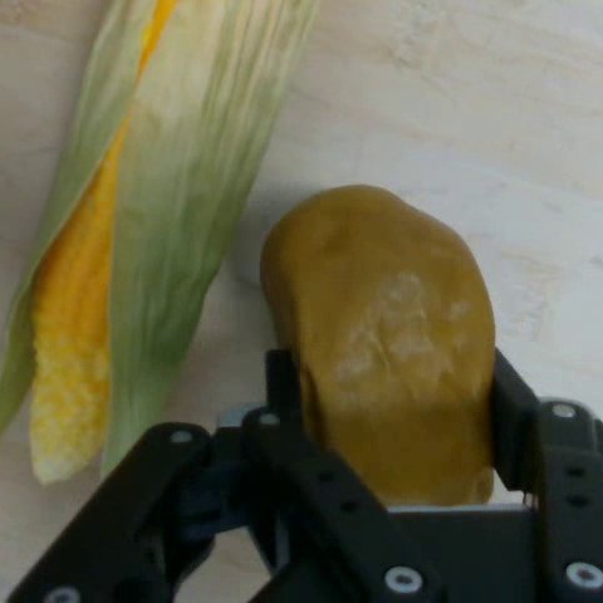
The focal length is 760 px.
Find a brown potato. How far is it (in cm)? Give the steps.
Position in the image: (392, 339)
Edges: (301, 378), (493, 319)
Size in the image = sqrt((493 - 301)**2 + (378 - 319)**2) = 201 px
Real size ~ 4.6 cm
Distance = focal length * real size / size in the image = 760 * 4.6 / 201 = 17.4 cm
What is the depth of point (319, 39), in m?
0.239
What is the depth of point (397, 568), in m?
0.094
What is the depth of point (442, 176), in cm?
23.4
